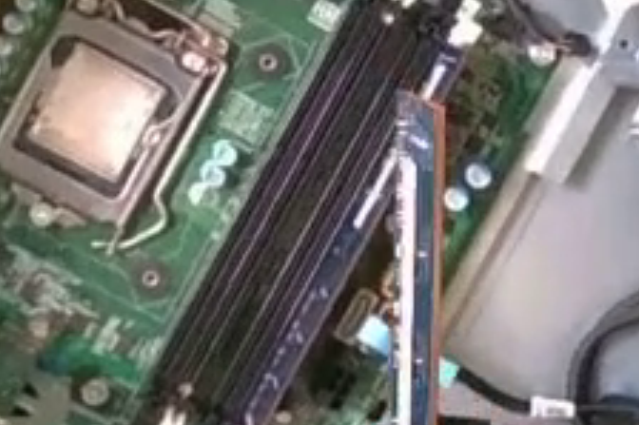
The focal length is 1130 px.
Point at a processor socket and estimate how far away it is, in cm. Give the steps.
Position in the image: (126, 75)
Edges: (60, 203), (158, 6)
Span in the image = sqrt((158 - 60)**2 + (203 - 6)**2) = 220 px
Actual span ~ 6.6 cm
Distance from the camera = focal length * actual span / span in the image = 1130 * 6.6 / 220 = 33.9 cm
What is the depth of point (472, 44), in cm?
33.1
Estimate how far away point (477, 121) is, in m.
0.35
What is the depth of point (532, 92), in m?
0.36
